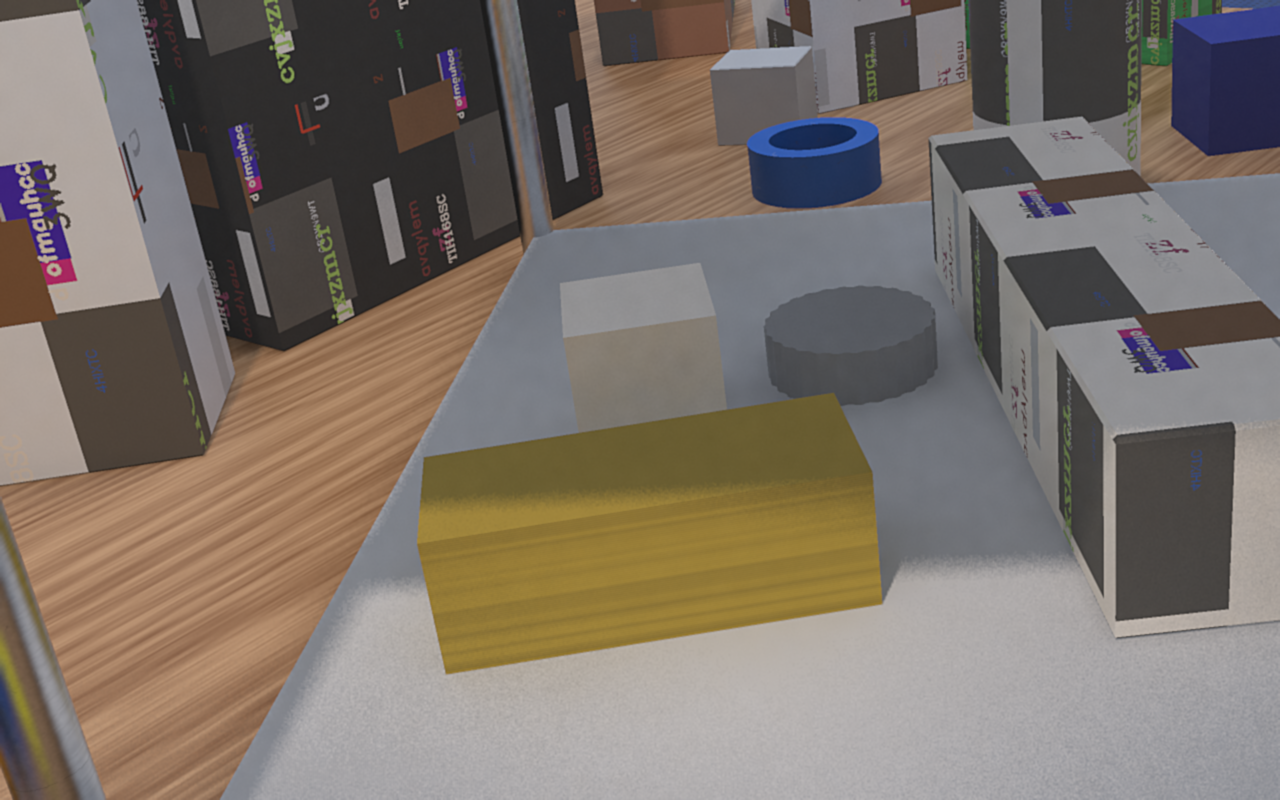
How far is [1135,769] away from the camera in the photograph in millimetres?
244

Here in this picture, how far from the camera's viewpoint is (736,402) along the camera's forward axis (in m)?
0.381

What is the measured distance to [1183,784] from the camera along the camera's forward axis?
9.45 inches

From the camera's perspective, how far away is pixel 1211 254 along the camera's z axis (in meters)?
0.323

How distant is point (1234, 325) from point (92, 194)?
0.903 ft

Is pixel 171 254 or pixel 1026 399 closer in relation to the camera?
pixel 1026 399

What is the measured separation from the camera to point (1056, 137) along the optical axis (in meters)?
0.407

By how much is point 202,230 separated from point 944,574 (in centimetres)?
29.0

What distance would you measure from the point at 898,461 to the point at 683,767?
109 millimetres

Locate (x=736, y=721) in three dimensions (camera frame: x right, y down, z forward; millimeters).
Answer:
(17, 55, 268)

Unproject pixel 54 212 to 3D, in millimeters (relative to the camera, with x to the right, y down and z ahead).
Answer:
(-150, -48, 399)

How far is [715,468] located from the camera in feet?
0.955

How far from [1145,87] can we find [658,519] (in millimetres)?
430

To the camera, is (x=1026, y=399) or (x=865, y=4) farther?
(x=865, y=4)

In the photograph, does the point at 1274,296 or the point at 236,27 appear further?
the point at 236,27

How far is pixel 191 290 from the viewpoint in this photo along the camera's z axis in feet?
1.456

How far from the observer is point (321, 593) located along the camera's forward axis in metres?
0.357
